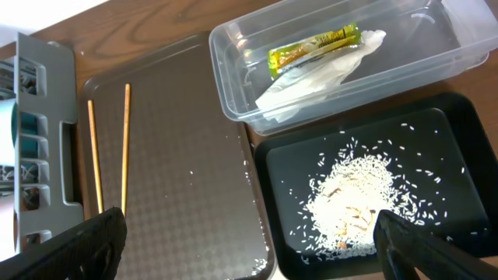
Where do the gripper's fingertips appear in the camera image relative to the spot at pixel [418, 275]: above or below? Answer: The gripper's fingertips appear above the spot at pixel [418, 275] in the camera image.
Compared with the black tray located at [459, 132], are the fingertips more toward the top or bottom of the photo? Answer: The fingertips are nearer the bottom of the photo than the black tray located at [459, 132].
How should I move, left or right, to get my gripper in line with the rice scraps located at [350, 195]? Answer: Right!
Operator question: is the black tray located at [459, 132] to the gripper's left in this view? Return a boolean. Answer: False
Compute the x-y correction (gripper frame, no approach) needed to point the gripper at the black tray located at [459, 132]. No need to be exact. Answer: To center the black tray located at [459, 132] on the tool axis, the gripper moves 272 mm right and 55 mm down.
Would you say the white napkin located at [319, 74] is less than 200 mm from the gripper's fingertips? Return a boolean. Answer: False
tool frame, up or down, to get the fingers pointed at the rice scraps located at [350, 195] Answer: In the gripper's own frame, pointing straight at the rice scraps located at [350, 195] requires the gripper to move down.
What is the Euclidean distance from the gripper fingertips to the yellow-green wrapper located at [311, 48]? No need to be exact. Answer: The fingertips are 328 mm from the yellow-green wrapper located at [311, 48].
